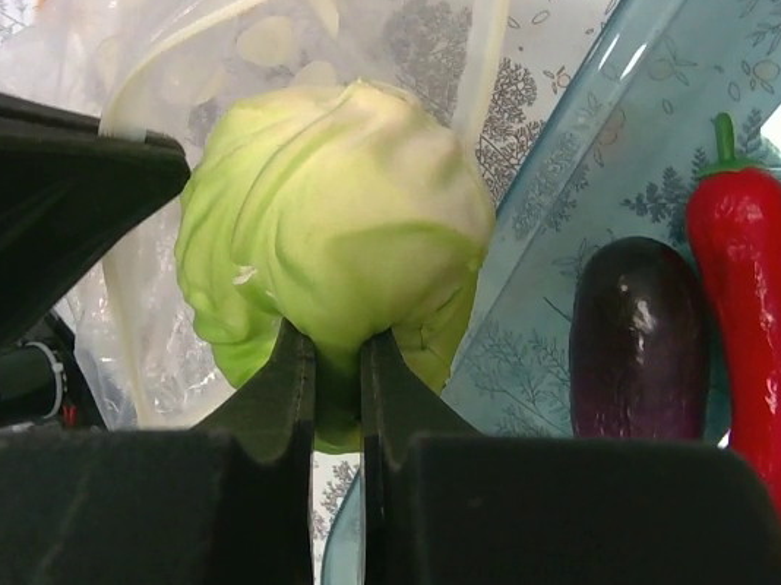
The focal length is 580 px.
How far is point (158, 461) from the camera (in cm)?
3.3
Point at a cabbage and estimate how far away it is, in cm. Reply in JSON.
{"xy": [340, 212], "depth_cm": 11.7}
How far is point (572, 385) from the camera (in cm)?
20.9
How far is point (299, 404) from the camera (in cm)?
8.8
